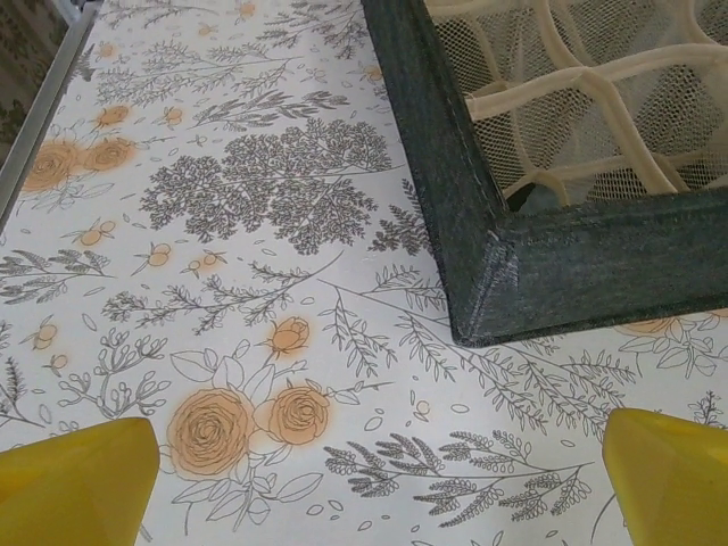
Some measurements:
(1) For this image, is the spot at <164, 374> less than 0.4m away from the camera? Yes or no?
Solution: Yes.
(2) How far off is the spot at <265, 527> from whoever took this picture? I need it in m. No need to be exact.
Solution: 0.18m.
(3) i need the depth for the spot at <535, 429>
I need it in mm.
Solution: 194mm.
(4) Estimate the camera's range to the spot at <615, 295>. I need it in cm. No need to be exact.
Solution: 18cm.
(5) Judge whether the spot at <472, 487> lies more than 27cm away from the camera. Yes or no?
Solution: No.
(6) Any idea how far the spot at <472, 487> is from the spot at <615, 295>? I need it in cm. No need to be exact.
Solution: 10cm.
